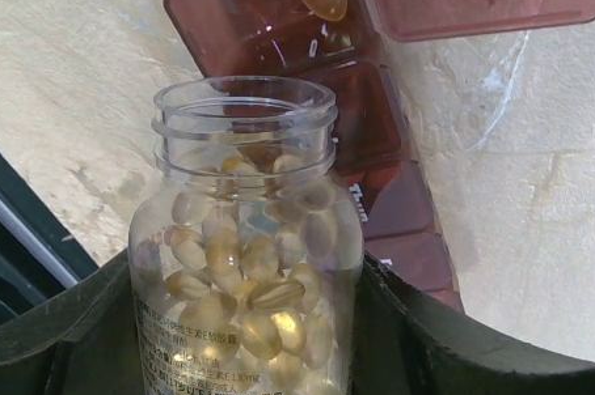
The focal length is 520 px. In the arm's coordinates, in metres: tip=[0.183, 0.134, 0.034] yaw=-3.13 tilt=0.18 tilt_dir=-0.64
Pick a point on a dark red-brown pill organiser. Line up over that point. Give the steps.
Dark red-brown pill organiser: pixel (283, 12)
Spot straight below the gripper: (249, 250)
Offset right in the picture ≈ 0.007 m
Offset up in the picture ≈ 0.070 m
Picture right, in the arm's axes = (cos(yaw), sin(yaw)) = (cos(-3.13), sin(-3.13)) = (-1.000, -0.012)
Picture up, in the arm's axes = (-sin(yaw), cos(yaw)) = (0.012, -1.000)
Move = offset right × picture right + offset up × picture up = 0.007 × (-1.000, -0.012) + 0.070 × (0.012, -1.000) = (-0.006, -0.070) m
Goal = tip + move = (0.183, 0.134) + (-0.006, -0.070) = (0.177, 0.064) m
Distance to move = √((-0.006)² + (-0.070)²) = 0.070 m
Lined up before moving (within 0.02 m)? 0.070 ≥ 0.02, so no
